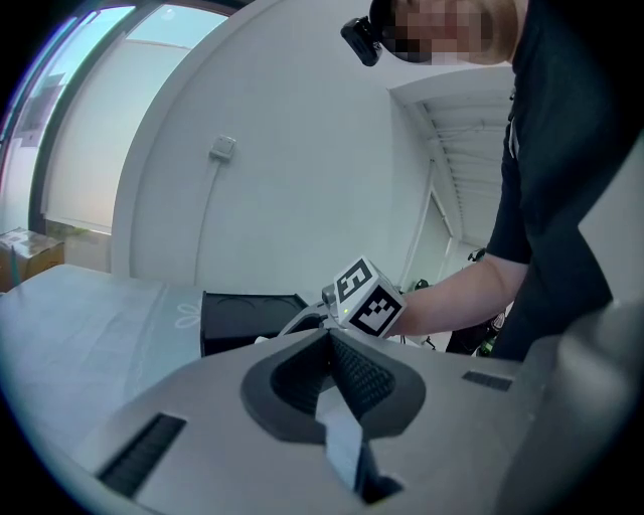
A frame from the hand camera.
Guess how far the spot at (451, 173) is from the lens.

Approx. 1787 mm.

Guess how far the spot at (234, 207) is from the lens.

Approx. 569 mm.

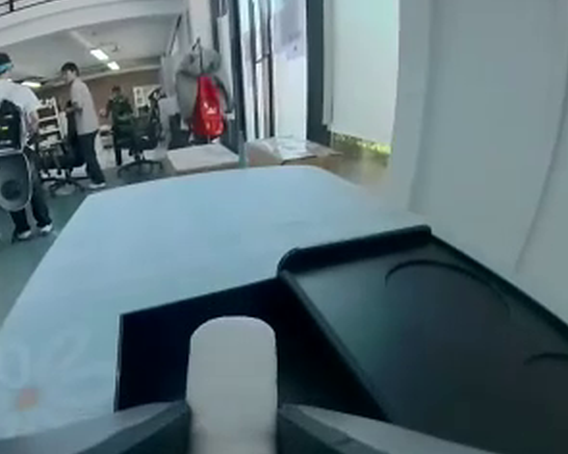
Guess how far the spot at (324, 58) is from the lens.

Approx. 1479 mm.

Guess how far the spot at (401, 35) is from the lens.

Approx. 613 mm.

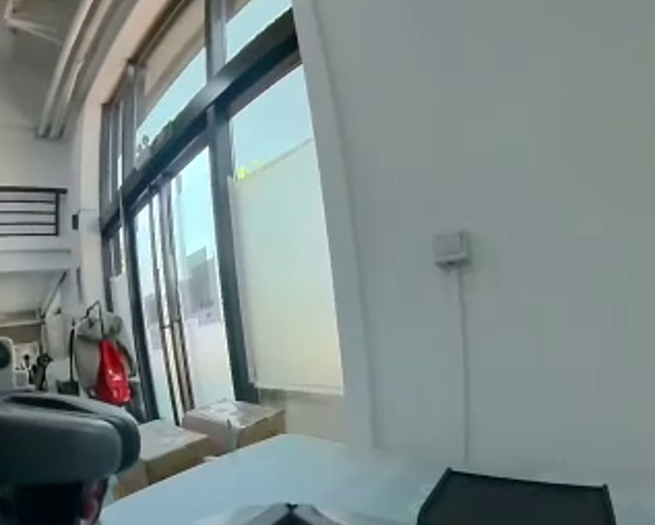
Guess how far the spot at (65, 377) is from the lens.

Approx. 2693 mm.

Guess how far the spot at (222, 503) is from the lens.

Approx. 464 mm.

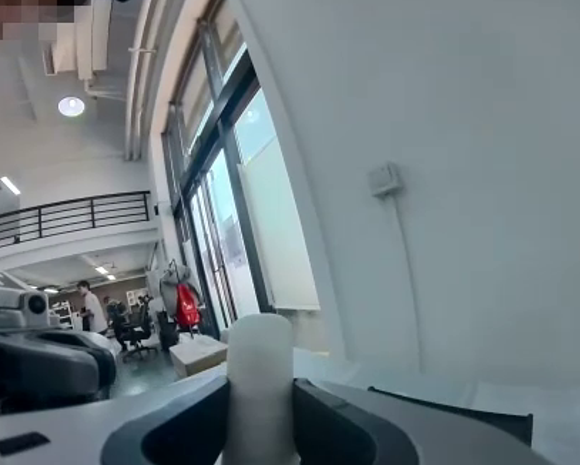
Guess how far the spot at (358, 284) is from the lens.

Approx. 722 mm.

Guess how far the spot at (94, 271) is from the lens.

Approx. 3712 mm.

